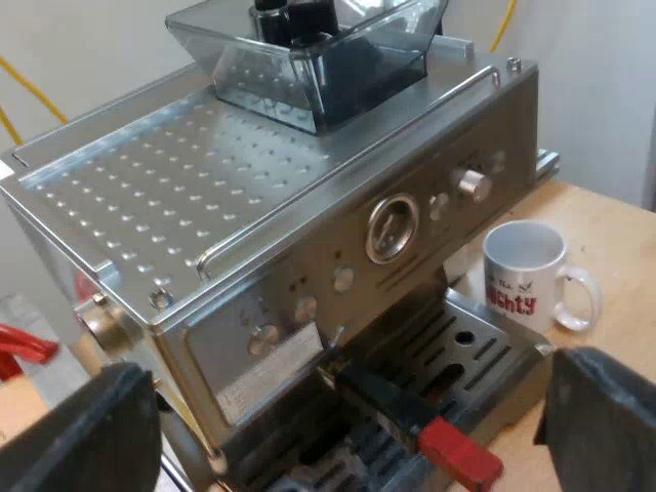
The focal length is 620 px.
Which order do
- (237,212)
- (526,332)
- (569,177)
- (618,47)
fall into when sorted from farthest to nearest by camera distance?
(569,177), (618,47), (526,332), (237,212)

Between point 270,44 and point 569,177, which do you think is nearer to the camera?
point 270,44

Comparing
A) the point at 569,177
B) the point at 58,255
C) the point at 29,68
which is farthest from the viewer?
the point at 569,177

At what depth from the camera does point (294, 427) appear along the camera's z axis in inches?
21.77

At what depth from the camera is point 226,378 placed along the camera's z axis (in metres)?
0.326

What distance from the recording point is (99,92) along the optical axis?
3.704 feet

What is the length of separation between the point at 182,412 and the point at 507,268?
36.8 cm

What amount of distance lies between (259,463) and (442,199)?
0.283 m

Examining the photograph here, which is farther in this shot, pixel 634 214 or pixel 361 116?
pixel 634 214

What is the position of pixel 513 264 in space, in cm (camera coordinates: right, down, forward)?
(19.2, 0.3, 67.5)

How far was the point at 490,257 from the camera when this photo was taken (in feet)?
2.037

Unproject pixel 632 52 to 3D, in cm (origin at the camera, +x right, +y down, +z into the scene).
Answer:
(58.5, -41.3, 123.6)

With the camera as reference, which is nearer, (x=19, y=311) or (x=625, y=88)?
(x=19, y=311)

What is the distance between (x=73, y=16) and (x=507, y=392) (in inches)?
36.48

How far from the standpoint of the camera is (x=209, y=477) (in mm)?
520

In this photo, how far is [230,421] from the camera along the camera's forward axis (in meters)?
0.341

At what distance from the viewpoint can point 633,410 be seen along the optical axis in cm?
9.0

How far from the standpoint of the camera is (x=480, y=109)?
0.386 meters

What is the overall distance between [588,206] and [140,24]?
0.824 meters

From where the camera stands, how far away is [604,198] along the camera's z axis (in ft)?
2.666

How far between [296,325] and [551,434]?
23.9 cm

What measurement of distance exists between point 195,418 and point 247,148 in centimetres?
17.3

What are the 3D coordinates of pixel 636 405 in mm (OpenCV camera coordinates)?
(44, 21, 92)
